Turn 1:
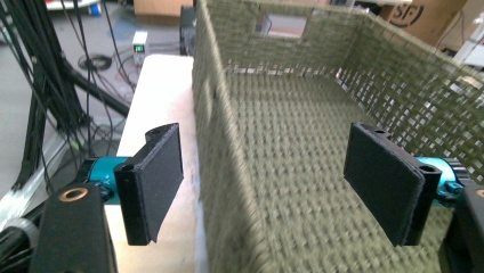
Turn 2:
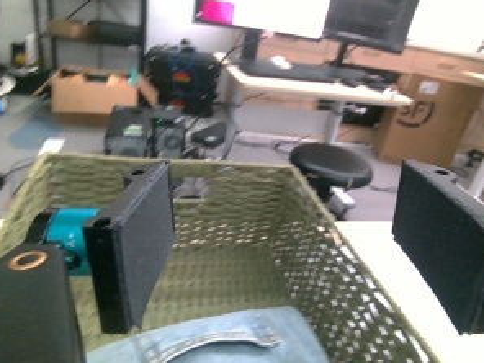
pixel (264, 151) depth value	2.459 m
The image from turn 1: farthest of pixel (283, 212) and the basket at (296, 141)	The basket at (296, 141)
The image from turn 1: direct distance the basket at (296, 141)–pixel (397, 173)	0.240 m
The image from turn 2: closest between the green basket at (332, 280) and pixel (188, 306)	The green basket at (332, 280)
